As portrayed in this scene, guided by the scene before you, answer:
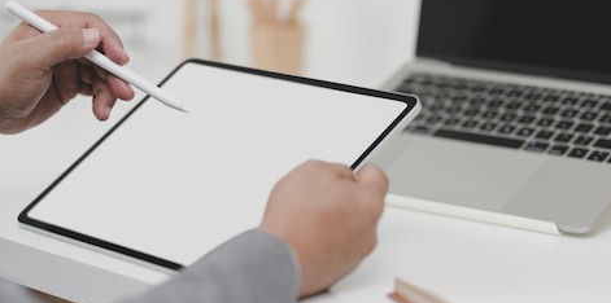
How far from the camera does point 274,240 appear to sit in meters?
0.62

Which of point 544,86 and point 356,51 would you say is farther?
point 356,51

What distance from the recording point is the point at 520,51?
1.16 metres

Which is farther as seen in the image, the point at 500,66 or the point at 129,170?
the point at 500,66

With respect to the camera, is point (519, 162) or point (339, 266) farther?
point (519, 162)

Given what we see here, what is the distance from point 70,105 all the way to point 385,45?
24.7 inches

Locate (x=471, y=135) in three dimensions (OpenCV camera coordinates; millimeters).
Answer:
(163, -16, 1032)

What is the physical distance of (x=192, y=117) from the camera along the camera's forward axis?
864mm

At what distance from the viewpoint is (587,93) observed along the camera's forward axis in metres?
1.07

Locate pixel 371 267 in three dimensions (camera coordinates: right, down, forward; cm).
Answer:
(5, 8, 74)

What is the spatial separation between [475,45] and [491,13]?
0.04 m

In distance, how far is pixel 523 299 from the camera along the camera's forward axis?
64cm

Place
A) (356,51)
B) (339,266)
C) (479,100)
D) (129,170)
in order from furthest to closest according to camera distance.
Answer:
(356,51)
(479,100)
(129,170)
(339,266)

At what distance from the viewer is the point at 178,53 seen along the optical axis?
84.7 inches

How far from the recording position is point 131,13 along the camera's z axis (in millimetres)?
2089

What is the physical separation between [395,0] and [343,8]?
0.13 m

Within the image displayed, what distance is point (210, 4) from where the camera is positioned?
6.58 ft

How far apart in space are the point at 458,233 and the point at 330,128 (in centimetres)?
14

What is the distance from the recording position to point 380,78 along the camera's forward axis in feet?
5.92

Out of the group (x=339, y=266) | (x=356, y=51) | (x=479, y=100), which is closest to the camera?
(x=339, y=266)

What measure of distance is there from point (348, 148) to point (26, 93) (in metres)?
0.30

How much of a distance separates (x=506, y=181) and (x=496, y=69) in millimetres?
270

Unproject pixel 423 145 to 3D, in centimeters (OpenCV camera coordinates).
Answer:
(11, -1, 102)
